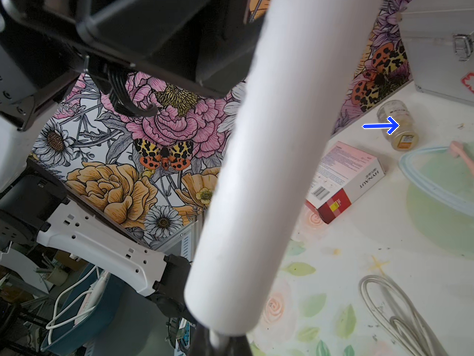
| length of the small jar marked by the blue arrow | 10cm |
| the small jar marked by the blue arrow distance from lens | 43cm |
